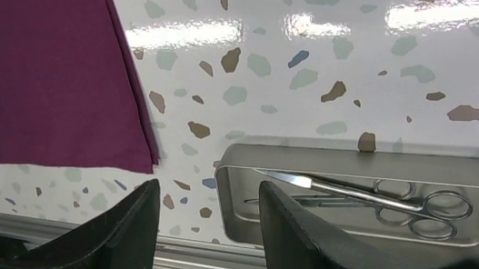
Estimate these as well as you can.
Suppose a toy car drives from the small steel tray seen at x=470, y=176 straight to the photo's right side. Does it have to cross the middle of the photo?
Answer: no
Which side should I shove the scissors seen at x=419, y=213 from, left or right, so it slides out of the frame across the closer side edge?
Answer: left
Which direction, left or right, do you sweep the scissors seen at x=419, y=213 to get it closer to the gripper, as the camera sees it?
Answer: left
